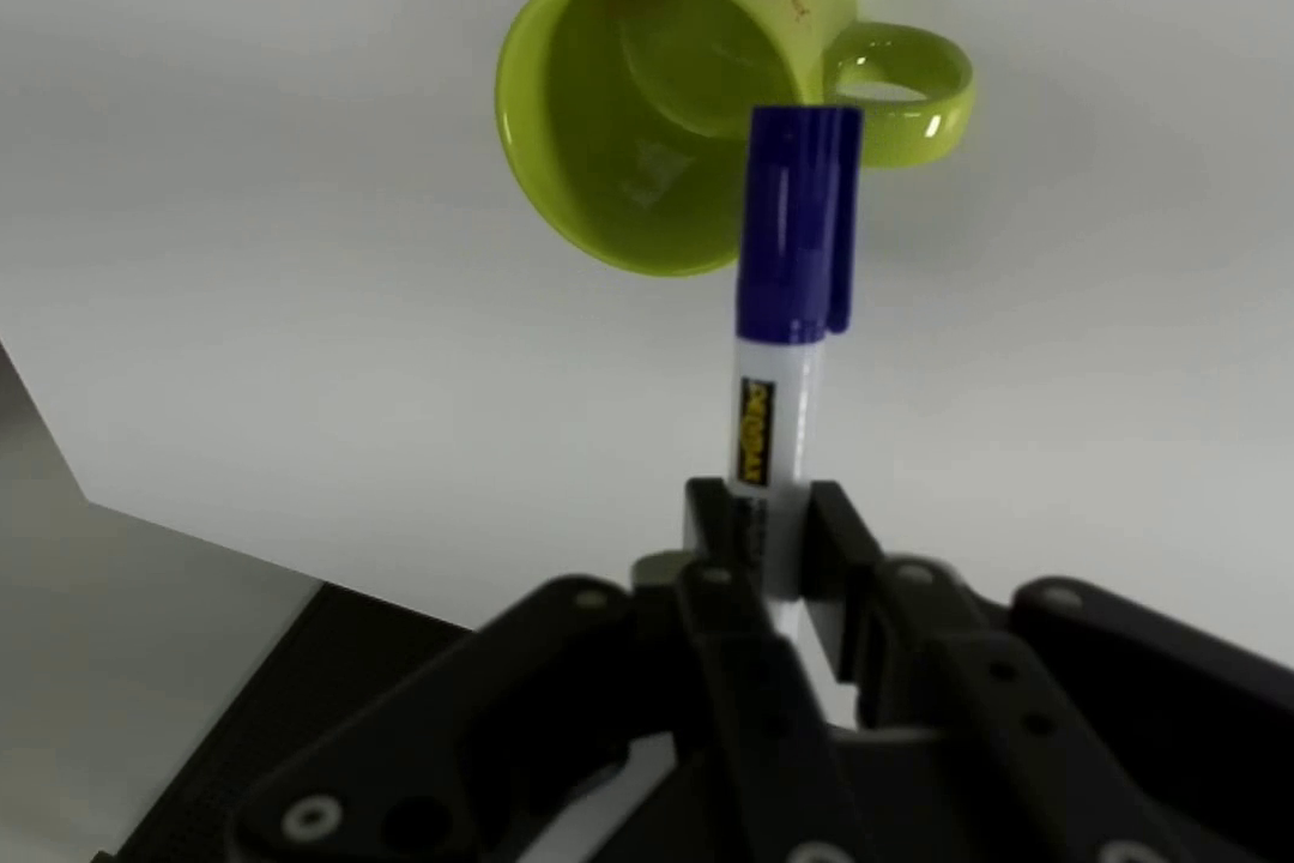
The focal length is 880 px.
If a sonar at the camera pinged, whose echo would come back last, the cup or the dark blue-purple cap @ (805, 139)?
the cup

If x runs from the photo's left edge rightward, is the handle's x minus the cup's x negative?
no

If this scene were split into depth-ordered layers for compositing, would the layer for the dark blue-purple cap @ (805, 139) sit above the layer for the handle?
yes

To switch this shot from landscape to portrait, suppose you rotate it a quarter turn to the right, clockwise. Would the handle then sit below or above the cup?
below

